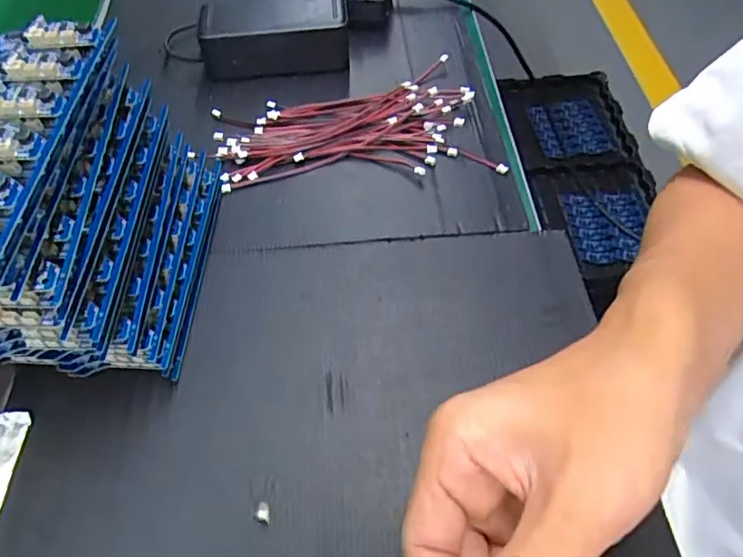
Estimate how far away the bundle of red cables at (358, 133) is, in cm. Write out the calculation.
Opposite edges: (220, 187), (508, 166)
Real span ≈ 23.4 cm
Span in the image = sqrt((508 - 220)^2 + (187 - 166)^2) = 289 px
Focal length ≈ 560 px
Distance from the camera = focal length * real span / span in the image = 560 * 23.4 / 289 = 45.3 cm
